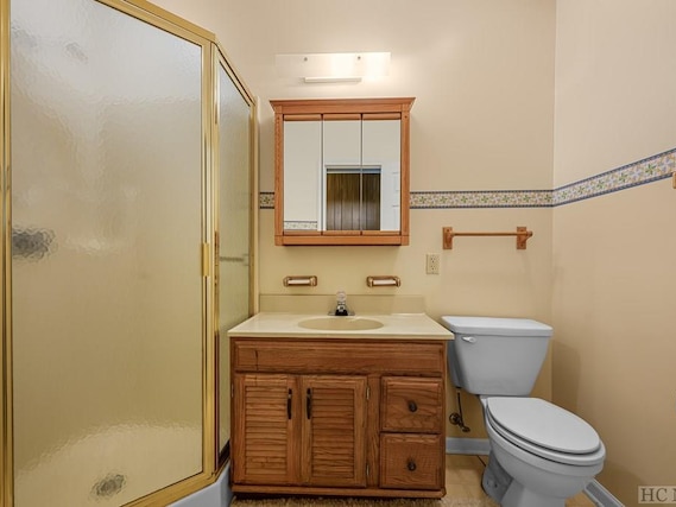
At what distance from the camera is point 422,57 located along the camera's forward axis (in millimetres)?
1738

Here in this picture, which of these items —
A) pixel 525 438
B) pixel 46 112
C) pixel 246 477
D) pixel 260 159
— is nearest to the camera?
pixel 46 112

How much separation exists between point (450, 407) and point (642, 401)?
0.84m

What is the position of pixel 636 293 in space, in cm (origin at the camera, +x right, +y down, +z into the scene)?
(122, 17, 123)

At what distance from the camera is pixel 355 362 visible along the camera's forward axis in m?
1.29

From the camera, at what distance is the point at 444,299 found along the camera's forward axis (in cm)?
175

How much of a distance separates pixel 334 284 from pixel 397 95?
1.16 meters

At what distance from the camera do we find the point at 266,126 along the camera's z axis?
178cm

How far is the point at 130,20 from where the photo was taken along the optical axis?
1.02 m

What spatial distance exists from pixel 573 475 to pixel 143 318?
5.19 feet

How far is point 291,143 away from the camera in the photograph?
1687 millimetres

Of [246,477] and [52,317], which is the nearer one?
[52,317]

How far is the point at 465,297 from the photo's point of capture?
5.74 ft

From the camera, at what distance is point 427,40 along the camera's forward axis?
5.69 ft

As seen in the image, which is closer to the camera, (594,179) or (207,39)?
(207,39)

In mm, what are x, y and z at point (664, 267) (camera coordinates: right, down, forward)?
(1217, 53, 1122)

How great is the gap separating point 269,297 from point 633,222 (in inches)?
69.0

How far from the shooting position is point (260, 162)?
179 centimetres

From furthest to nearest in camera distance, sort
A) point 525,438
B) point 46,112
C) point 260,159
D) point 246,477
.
point 260,159 > point 246,477 > point 525,438 > point 46,112

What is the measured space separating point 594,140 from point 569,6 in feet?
2.60

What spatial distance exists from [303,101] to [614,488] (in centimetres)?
236

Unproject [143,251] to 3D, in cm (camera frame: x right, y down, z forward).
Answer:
(-71, -1, 108)
